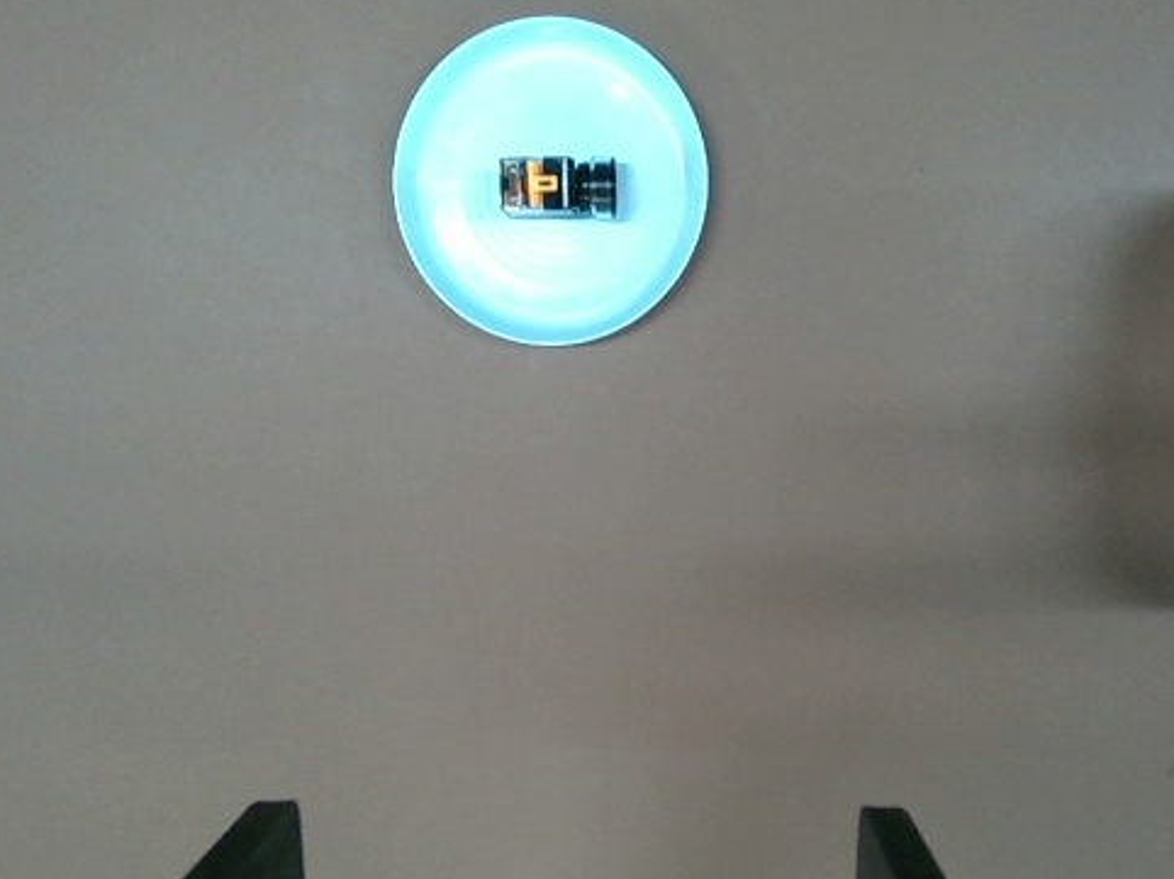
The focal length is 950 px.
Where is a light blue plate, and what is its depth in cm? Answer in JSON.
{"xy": [537, 84], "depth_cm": 55.5}
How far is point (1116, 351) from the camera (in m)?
0.572
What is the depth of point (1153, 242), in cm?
55.9
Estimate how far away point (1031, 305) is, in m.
0.569
